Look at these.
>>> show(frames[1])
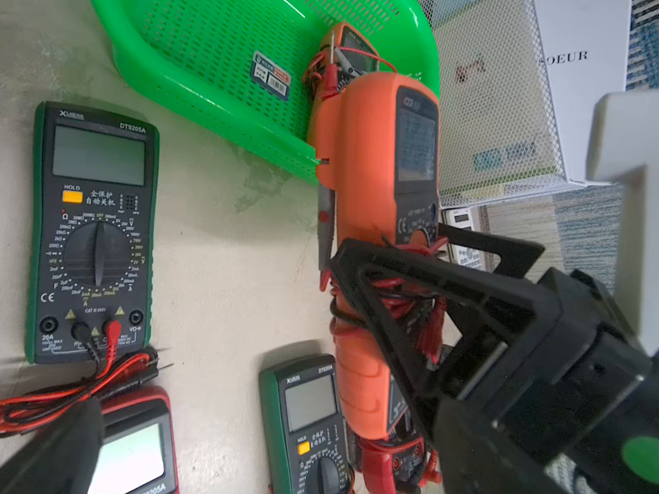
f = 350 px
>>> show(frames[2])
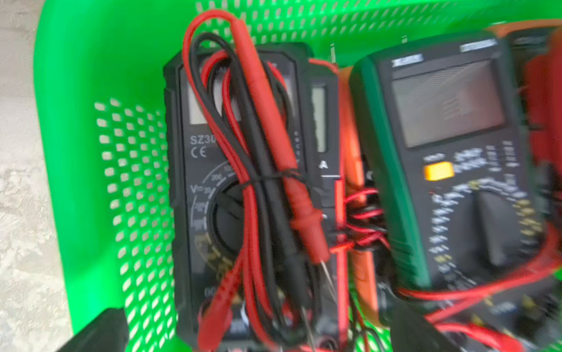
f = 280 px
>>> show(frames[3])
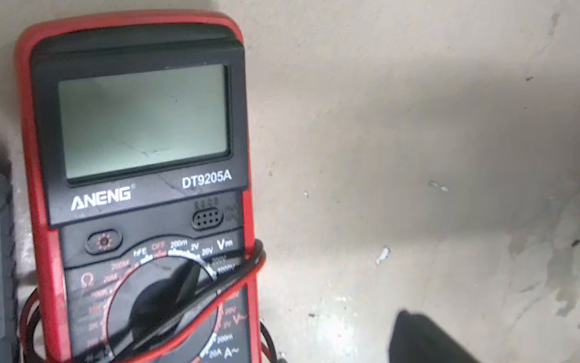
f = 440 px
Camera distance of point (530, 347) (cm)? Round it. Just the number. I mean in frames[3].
36
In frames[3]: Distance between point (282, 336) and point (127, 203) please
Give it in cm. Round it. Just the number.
13
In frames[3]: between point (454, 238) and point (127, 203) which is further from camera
point (454, 238)
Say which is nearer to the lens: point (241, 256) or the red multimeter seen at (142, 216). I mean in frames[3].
red multimeter seen at (142, 216)
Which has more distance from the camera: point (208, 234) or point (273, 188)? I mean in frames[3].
point (273, 188)
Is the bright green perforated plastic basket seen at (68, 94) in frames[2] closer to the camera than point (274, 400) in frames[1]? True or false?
true
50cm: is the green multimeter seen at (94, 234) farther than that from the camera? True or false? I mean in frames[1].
false
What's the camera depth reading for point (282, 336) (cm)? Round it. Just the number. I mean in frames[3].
25
